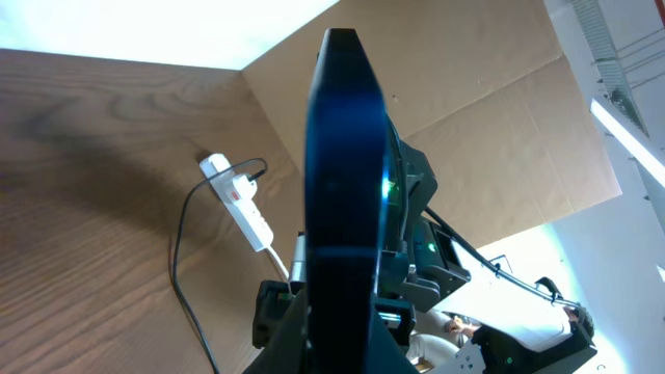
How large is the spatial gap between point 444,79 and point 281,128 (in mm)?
492

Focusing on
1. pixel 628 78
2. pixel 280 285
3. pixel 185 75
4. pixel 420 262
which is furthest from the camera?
pixel 628 78

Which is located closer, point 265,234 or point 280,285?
point 280,285

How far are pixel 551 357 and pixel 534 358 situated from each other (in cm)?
1.9

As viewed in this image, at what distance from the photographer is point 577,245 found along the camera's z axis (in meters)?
3.47

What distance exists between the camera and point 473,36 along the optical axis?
847mm

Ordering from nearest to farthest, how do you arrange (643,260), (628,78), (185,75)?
(185,75)
(628,78)
(643,260)

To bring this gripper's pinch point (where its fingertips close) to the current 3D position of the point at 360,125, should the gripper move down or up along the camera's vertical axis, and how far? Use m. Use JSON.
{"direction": "up", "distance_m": 0.043}

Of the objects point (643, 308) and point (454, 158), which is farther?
point (643, 308)

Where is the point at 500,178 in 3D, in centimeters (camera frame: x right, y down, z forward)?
(46.5, -2.6, 94.6)

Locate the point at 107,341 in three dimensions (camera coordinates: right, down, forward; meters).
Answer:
(-0.242, 0.164, 0.355)

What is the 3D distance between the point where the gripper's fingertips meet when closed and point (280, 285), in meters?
0.13

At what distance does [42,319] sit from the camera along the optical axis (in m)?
0.31

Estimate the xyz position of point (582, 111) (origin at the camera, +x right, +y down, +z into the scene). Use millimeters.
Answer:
(631, -193, 852)

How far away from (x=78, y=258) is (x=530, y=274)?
164.62 inches

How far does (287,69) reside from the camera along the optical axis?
3.206 feet

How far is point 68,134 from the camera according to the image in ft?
1.39

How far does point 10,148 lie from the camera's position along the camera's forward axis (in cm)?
35.6

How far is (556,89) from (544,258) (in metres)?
3.35

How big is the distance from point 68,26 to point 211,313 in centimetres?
42.6

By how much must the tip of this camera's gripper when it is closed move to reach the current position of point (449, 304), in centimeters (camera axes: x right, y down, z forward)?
(10.5, 7.3, 21.1)

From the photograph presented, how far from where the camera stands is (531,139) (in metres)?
0.90

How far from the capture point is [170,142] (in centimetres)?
59.1

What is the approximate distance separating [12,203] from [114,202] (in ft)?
0.35

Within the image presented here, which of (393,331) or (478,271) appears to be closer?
(393,331)

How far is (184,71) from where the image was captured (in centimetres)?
73.9

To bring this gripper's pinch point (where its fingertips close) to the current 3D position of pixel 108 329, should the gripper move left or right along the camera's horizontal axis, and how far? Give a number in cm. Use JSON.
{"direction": "left", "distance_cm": 24.4}
